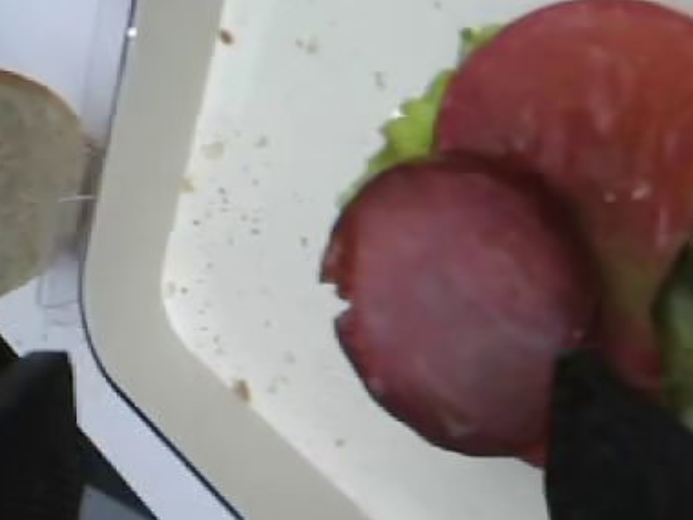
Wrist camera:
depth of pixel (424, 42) I'd say 20.3 cm.
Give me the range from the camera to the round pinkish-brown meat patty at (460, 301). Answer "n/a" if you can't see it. The depth is 16.2 cm.
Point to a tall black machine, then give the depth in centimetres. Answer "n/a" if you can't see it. n/a
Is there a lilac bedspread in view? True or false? False.
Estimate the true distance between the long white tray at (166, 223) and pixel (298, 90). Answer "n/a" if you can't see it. Close to 6.9 cm.
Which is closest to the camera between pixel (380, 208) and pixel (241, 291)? It looks like pixel (380, 208) is nearer.
